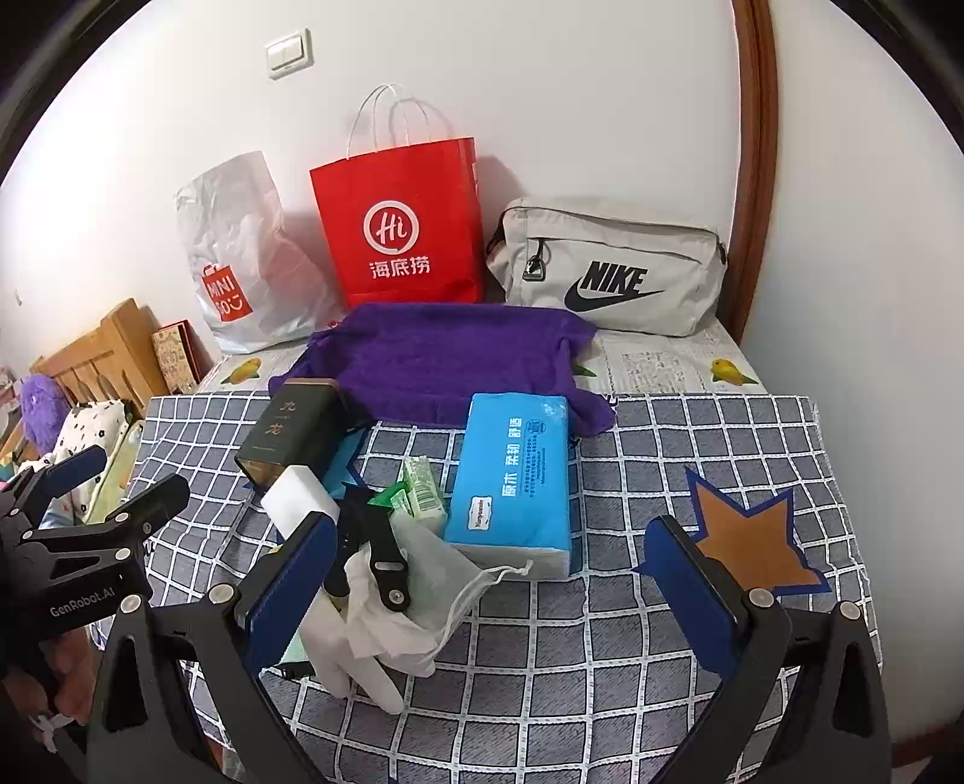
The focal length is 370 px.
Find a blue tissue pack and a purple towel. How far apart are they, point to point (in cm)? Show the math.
Blue tissue pack: at (510, 496), depth ≈ 25.9 cm
Purple towel: at (413, 363), depth ≈ 48.1 cm
Offset in the image plane ≈ 16.9 cm
Depth offset = 48.1 - 25.9 = 22.2 cm
Straight-line distance = sqrt(offset in the image plane^2 + depth offset^2) = sqrt(16.9^2 + 22.2^2) = 27.9 cm
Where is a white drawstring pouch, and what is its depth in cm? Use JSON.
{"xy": [446, 584], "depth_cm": 21.6}
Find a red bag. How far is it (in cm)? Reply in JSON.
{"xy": [399, 210], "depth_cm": 46.0}
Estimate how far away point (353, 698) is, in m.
0.198
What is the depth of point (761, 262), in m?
0.524
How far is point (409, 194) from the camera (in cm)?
44.2
